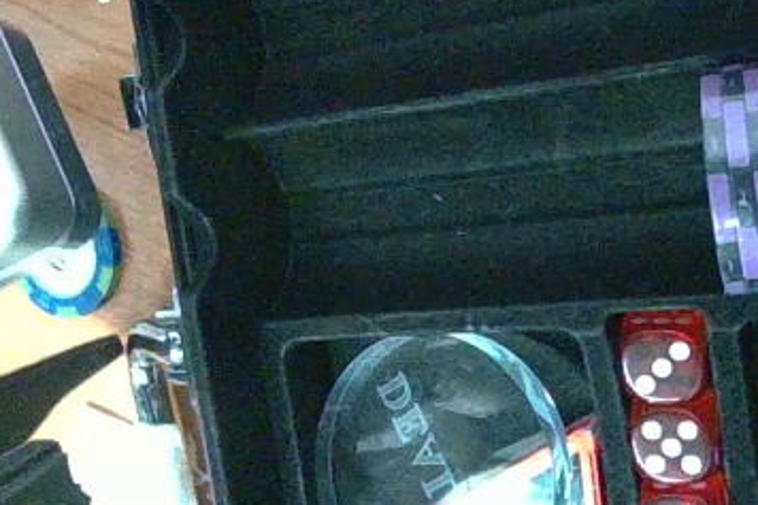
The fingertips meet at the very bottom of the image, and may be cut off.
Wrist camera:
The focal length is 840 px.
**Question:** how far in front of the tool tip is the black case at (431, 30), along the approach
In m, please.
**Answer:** 0.108

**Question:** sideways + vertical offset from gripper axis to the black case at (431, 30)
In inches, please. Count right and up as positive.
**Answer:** (-0.5, 0.9)

